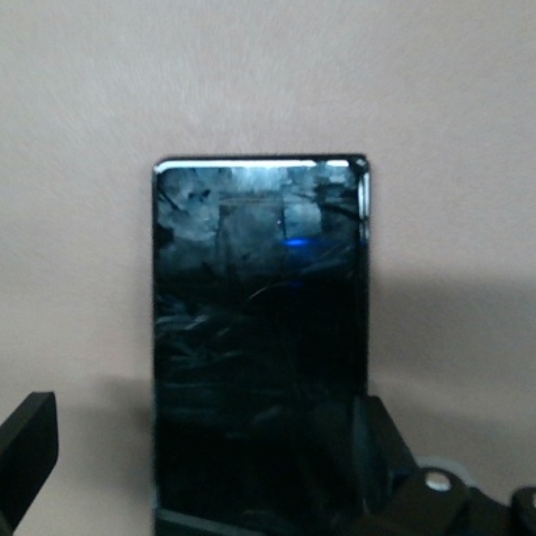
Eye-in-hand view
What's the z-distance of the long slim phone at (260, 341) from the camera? 16.9cm
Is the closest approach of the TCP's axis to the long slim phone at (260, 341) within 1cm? Nope
